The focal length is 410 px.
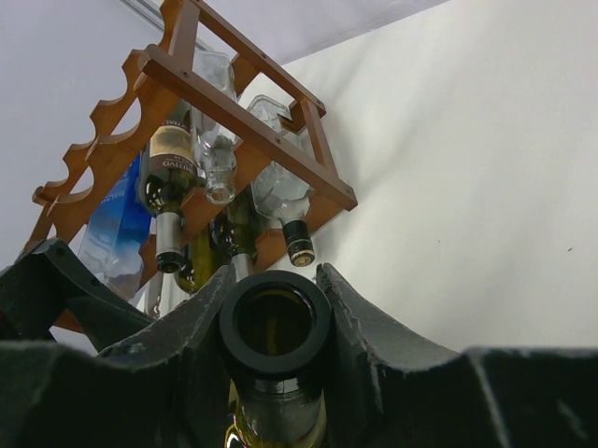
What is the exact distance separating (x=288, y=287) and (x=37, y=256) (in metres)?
0.230

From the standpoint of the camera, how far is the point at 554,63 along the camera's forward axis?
1.186 feet

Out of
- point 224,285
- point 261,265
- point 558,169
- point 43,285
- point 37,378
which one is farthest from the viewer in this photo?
point 261,265

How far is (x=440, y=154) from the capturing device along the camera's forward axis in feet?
1.349

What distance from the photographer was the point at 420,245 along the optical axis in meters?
0.380

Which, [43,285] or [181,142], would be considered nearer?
[43,285]

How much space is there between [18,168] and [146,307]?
14.93 inches

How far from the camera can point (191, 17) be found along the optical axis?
442mm

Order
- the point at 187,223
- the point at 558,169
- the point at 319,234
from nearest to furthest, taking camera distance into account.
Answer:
the point at 558,169 < the point at 187,223 < the point at 319,234

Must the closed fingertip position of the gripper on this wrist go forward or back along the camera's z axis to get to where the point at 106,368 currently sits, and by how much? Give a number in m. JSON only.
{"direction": "back", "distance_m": 0.117}

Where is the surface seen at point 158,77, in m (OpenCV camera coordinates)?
(-0.118, -0.122, 0.332)

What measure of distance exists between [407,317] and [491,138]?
0.591 feet

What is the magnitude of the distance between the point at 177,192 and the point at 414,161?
0.275 metres

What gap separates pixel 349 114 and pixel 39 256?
0.423 metres

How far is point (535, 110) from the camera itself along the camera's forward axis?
0.355m

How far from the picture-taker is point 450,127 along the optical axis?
16.42 inches

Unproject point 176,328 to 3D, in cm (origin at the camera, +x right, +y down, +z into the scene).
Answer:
(-2.6, 2.2, 8.5)

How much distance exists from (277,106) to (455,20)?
0.257m

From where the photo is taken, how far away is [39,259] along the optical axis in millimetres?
264

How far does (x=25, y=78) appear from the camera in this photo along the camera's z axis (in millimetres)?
718

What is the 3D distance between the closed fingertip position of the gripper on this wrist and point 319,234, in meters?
0.348

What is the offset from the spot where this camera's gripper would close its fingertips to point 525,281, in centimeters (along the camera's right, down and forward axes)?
(17.2, 2.4, 14.9)

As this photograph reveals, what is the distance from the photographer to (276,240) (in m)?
0.504

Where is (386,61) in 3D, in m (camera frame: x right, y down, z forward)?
(0.119, -0.223, 0.557)

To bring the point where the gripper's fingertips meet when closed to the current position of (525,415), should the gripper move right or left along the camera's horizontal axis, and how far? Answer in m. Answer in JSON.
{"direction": "right", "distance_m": 0.026}

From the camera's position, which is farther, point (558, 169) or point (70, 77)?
point (70, 77)

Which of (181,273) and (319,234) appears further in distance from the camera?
(181,273)
